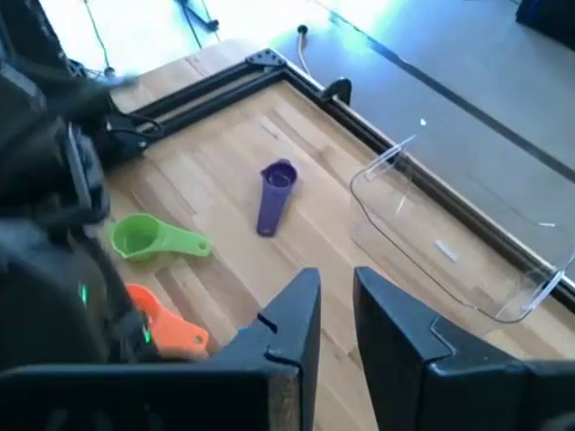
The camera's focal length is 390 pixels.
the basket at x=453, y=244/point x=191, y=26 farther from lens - point x=191, y=26
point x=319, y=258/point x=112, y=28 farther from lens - point x=112, y=28
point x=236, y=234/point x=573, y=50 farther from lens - point x=573, y=50
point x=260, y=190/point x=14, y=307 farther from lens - point x=260, y=190
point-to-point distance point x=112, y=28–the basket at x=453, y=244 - 242.6 centimetres
